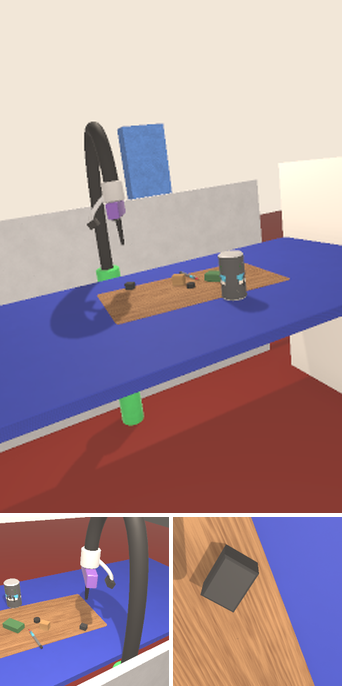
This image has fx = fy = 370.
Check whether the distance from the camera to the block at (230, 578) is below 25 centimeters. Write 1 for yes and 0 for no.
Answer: 1
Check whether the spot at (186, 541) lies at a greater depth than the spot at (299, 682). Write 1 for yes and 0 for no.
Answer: 0
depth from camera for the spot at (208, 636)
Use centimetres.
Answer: 23.8
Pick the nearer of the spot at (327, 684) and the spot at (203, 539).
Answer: spot at (203, 539)
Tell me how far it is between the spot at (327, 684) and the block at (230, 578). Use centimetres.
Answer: 11.3
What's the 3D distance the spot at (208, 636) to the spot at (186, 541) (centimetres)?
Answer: 6.3
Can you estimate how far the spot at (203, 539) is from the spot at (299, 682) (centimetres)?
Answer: 11.8
